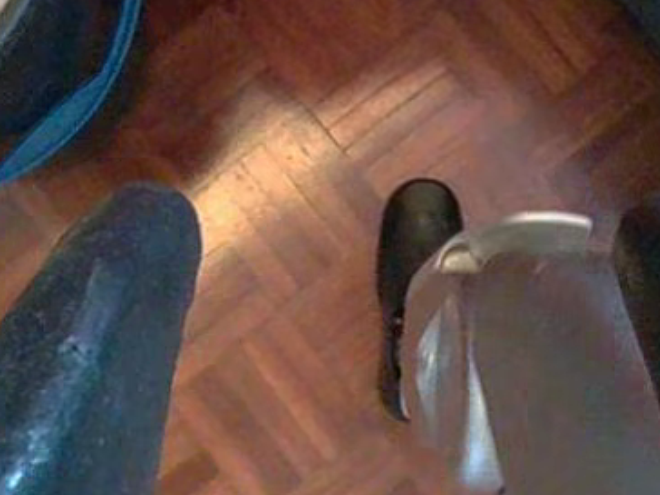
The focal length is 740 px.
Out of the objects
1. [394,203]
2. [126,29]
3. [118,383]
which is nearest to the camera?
[118,383]

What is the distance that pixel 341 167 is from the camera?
0.62 m

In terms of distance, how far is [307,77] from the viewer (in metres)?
0.62

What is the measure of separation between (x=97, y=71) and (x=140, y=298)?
0.43 metres

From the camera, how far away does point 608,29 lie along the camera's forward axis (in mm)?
611

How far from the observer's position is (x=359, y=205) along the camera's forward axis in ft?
2.04

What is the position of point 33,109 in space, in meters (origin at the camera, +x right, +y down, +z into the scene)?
(-0.177, -0.082, 0.434)

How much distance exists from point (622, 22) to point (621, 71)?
0.04 m

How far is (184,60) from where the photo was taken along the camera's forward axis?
0.62 meters

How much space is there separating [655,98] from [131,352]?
0.63 m

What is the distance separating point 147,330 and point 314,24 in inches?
22.94

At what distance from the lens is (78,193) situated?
0.63m

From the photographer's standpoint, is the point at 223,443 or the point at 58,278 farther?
the point at 223,443

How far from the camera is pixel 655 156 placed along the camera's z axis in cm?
60.8

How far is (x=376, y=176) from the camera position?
2.032ft

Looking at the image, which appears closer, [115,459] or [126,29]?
[115,459]

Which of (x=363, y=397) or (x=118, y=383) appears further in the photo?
(x=363, y=397)

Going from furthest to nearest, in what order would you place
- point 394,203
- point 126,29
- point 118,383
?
point 394,203, point 126,29, point 118,383

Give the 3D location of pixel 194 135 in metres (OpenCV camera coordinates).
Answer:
(-0.116, -0.097, 0.624)

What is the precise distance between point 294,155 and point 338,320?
14.4 cm

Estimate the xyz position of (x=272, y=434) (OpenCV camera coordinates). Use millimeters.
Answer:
(-48, 154, 625)

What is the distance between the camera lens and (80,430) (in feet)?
0.21
